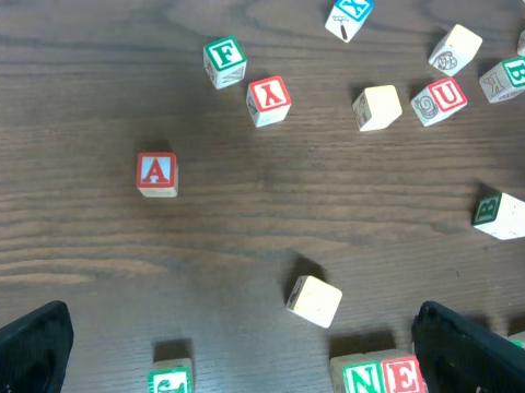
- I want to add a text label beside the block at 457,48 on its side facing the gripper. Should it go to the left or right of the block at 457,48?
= left
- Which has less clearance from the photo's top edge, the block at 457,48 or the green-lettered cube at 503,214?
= the block
